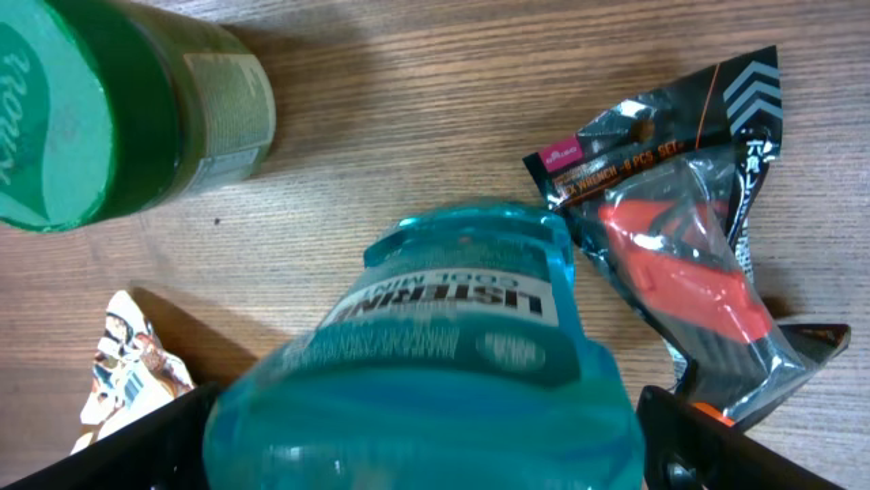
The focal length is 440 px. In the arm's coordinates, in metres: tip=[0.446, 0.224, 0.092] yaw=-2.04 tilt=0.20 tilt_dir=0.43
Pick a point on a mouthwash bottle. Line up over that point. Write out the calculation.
Mouthwash bottle: at (449, 388)
Where the gripper would land: (469, 254)
Error right in the image: about 0.007 m, ignoring height (the point only appears left of the landing spot because of the viewpoint)
Error up in the image: about 0.019 m, ignoring height (the point only appears below the landing spot because of the viewpoint)
Image right, in the arm's axes = (cos(yaw), sin(yaw)) = (cos(-2.04), sin(-2.04)) = (-0.452, -0.892)
Image up, in the arm's axes = (-sin(yaw), cos(yaw)) = (0.892, -0.452)
Move = error right * image right + error up * image up = 0.007 * (-0.452, -0.892) + 0.019 * (0.892, -0.452) = (0.014, -0.015) m
Target = tip + move = (0.446, 0.224) + (0.014, -0.015) = (0.460, 0.209) m
Distance to move = sqrt(0.014^2 + (-0.015)^2) = 0.021 m
Lined up before moving (within 0.02 m)? 0.021 >= 0.02, so no
